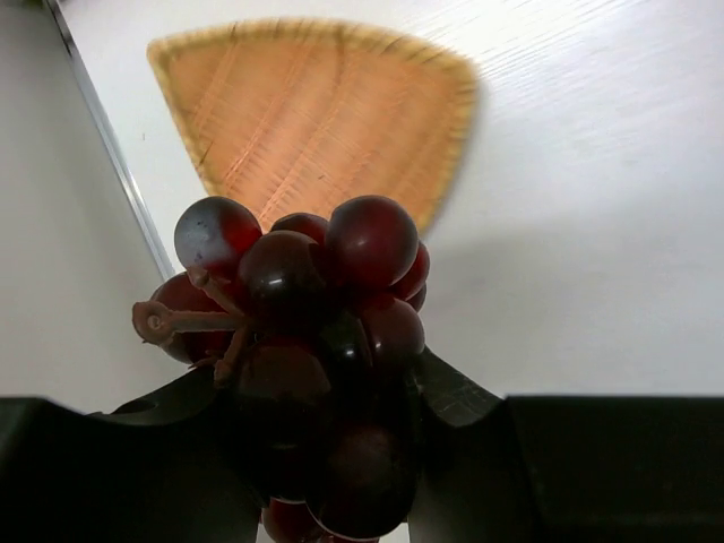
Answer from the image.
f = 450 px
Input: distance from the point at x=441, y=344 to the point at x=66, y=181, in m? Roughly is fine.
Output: Around 0.39 meters
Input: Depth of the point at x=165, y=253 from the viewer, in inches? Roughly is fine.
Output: Around 18 inches
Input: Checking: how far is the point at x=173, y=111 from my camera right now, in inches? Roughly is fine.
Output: Around 13 inches
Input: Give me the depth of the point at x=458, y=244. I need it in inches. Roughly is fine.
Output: Around 13 inches
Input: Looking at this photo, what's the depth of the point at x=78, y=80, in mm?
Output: Around 447 millimeters
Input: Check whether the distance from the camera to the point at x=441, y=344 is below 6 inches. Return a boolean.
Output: False
